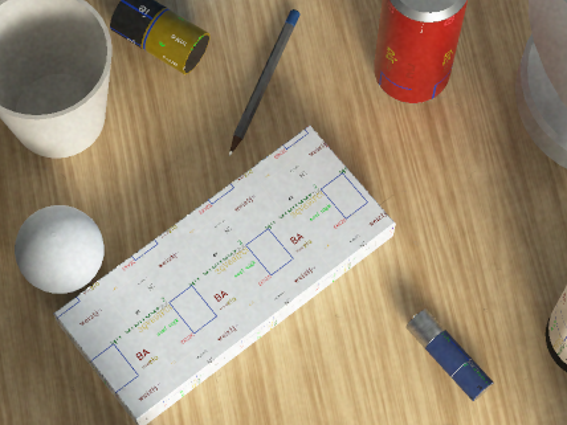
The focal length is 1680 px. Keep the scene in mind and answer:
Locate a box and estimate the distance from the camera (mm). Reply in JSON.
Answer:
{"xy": [224, 276], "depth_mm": 1085}

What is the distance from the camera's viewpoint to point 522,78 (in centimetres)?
112.7

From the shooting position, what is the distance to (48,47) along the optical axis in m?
1.128

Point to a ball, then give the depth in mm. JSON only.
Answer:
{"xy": [58, 249], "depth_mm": 1060}

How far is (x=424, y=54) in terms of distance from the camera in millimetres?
1077

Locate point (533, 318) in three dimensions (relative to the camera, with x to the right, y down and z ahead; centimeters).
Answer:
(16.4, 7.0, 110.4)

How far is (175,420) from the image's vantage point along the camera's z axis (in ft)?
3.543

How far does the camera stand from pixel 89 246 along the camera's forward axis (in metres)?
1.070

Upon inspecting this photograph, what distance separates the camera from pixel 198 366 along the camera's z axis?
1.065 meters

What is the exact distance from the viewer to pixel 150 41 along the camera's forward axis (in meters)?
1.142

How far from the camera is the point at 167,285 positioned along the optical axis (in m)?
1.083
